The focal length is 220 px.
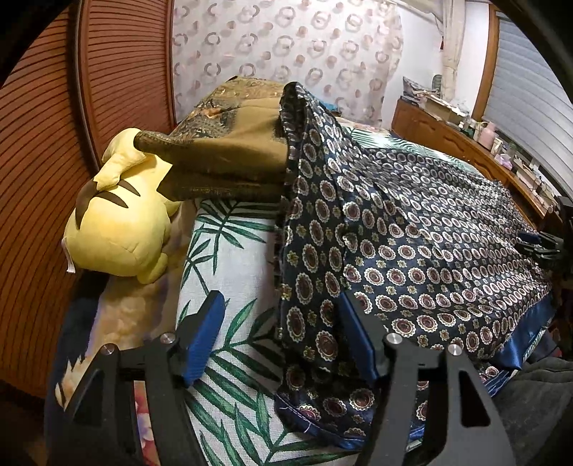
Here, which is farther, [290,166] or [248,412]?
[290,166]

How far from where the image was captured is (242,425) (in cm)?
8.3

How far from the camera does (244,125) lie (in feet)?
0.712

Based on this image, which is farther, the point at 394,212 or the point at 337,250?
the point at 394,212

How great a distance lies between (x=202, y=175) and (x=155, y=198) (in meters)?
0.311

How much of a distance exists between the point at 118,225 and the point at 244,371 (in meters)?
0.347

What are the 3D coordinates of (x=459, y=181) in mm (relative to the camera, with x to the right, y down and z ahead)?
(319, -105, 290)

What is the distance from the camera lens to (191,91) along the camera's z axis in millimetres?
1604

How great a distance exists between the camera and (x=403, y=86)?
167.2 centimetres

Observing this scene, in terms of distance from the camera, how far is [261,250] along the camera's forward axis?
166mm

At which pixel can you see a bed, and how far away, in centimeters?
(229, 251), 16.3 centimeters

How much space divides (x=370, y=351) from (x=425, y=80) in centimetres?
281.8

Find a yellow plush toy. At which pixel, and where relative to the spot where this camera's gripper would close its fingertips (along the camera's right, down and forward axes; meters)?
(118, 229), offset (-0.280, -0.053, 0.178)

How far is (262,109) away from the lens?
0.237 metres

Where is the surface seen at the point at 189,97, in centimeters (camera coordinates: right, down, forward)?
(-86.4, -135.1, 164.7)

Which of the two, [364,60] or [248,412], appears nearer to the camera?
[248,412]

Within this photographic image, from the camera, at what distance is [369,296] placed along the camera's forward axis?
14.2cm

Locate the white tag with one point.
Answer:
(70,266)

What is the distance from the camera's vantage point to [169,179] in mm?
192

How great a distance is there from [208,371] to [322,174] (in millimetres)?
147

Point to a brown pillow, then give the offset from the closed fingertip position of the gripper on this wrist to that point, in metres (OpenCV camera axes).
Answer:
(229, 158), offset (-0.041, -0.101, 0.037)
